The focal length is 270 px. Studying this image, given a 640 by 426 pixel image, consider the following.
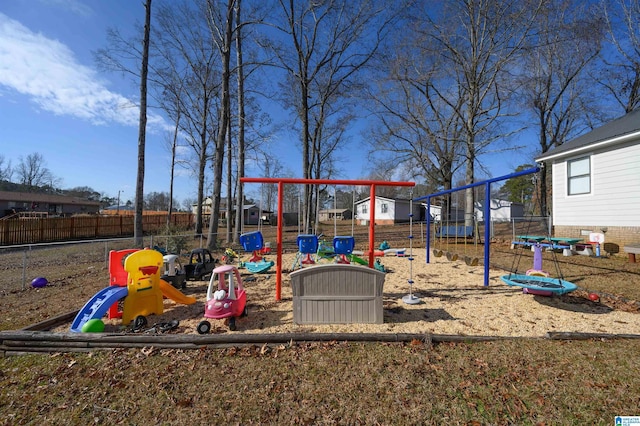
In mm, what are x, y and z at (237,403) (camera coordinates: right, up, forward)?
(-808, -1865, 2623)

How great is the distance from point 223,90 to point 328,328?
12.6 meters

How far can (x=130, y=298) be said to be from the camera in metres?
4.53

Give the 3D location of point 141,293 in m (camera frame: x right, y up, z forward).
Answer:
(-3.11, -1.40, 4.66)

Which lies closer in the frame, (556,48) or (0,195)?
(556,48)

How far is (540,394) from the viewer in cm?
269

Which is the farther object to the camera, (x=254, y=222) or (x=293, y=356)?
(x=254, y=222)

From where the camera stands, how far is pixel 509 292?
626 centimetres

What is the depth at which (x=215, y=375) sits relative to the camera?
10.1 ft

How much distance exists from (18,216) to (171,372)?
4218 cm

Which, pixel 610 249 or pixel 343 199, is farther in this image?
pixel 343 199

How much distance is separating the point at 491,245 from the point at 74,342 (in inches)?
672

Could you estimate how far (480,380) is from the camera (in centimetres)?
293

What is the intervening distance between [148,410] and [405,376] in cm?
262

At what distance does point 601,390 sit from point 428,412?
1864 millimetres

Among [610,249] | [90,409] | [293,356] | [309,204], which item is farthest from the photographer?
[309,204]

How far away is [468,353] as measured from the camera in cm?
348

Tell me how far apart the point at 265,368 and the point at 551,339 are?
3991 mm

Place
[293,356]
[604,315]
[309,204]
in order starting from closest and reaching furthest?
[293,356] < [604,315] < [309,204]

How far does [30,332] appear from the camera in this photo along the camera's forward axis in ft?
12.1

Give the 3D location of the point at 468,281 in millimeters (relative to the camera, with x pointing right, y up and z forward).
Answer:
(4095, -1889, 7387)

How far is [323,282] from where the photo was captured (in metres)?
4.44

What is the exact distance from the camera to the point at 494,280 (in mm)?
7457
